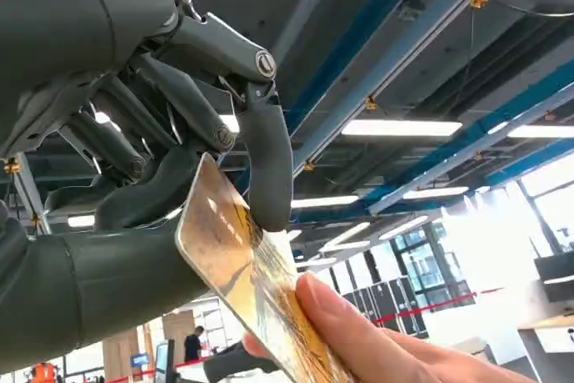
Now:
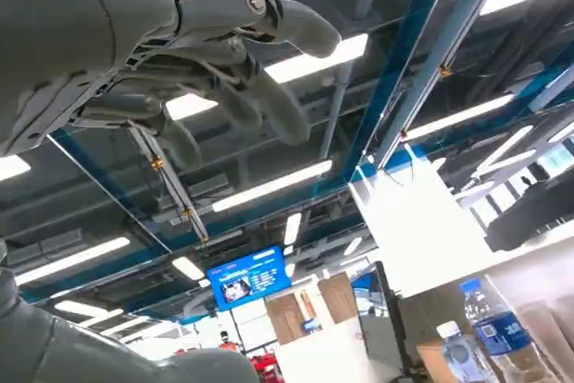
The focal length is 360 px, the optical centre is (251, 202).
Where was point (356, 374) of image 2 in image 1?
out of view
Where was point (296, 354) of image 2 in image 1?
out of view
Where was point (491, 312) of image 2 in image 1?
out of view
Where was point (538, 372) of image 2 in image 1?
out of view
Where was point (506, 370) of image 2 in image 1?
out of view
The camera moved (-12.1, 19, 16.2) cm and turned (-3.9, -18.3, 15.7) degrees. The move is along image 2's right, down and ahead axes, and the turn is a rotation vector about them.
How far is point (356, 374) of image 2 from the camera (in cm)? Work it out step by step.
Match in image 1: out of view, so can't triangulate
Estimated depth ≈ 125.9 cm
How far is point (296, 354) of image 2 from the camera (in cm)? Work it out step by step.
Match in image 1: out of view, so can't triangulate
Estimated depth ≈ 129.7 cm
